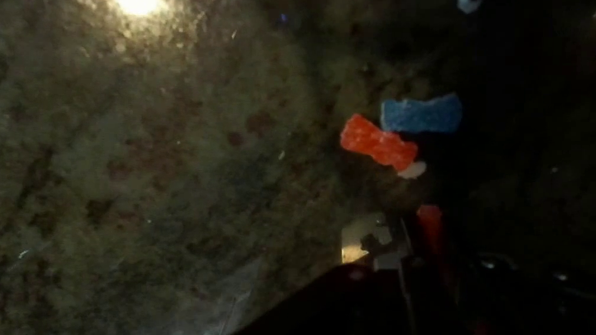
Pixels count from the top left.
| gripper opening for the blue gummy bear @ (423, 114) (millimetres) | 12 |
| the blue gummy bear @ (423, 114) z-depth (millimetres) | 159 |
| the orange-red gummy bear @ (374, 141) camera depth (millimetres) | 159 |
| the blue gummy bear @ (423, 114) real-world length (millimetres) | 30 |
